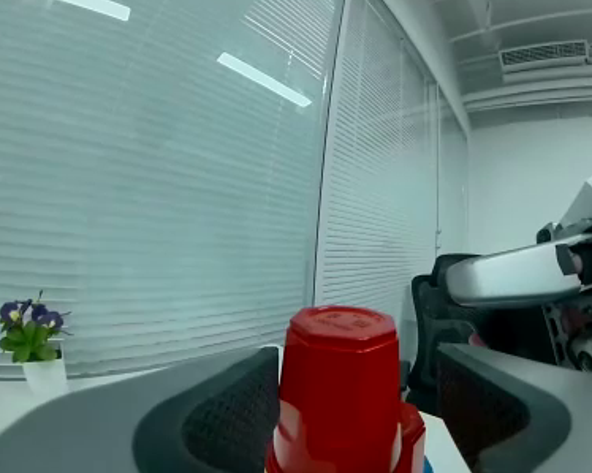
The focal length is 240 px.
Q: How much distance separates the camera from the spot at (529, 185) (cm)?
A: 168.1 centimetres
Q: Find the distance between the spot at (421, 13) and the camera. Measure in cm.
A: 123.4 centimetres
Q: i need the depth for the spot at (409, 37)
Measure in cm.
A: 109.2 centimetres
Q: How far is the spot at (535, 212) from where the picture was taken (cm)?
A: 162.2 centimetres
